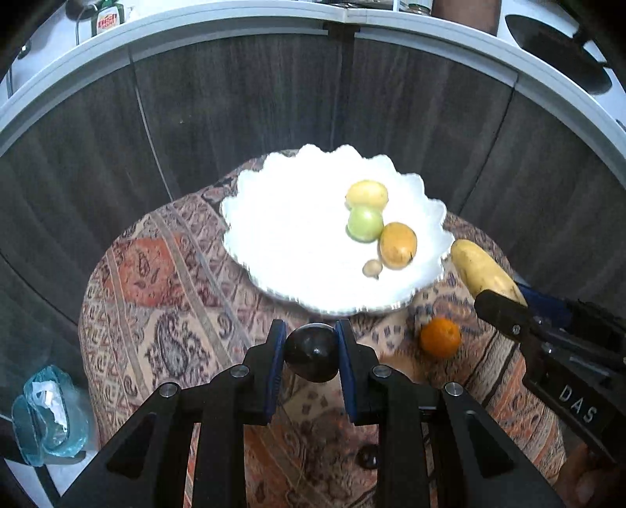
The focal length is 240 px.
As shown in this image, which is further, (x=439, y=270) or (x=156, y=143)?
(x=156, y=143)

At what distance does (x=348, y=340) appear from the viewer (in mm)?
98

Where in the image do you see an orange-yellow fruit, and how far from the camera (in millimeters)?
(397,244), 274 millimeters

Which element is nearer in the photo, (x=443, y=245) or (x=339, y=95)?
(x=443, y=245)

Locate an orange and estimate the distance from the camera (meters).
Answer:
(439, 337), 0.214 meters

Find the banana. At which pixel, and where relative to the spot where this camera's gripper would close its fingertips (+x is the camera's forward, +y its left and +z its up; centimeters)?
(483, 273), offset (-0.4, -11.2, 2.9)

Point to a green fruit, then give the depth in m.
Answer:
(364, 223), 0.295 m

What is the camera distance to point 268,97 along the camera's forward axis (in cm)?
39.7

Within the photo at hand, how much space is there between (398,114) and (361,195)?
10.16 inches

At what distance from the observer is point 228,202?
27.1cm

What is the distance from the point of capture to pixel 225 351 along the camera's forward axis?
0.230 metres

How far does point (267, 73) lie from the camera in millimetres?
353

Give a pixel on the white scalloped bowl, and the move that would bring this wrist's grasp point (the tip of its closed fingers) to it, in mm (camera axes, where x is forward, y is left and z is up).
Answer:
(282, 234), offset (188, 37, 76)

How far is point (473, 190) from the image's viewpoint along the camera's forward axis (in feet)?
1.217

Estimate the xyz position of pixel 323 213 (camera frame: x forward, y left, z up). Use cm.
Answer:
(34.9, -2.0, 7.5)

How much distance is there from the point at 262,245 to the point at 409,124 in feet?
1.265

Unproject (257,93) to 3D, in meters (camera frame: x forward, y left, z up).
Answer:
(0.377, 0.104, 0.336)

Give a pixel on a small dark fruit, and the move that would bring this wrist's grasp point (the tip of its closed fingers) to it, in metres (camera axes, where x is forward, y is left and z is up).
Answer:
(369,456), offset (0.027, -0.052, -0.133)

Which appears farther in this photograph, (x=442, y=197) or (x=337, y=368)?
(x=442, y=197)

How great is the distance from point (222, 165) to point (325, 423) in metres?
0.482

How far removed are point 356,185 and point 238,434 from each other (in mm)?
325

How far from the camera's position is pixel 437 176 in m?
0.420

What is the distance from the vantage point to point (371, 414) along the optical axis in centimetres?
6.4
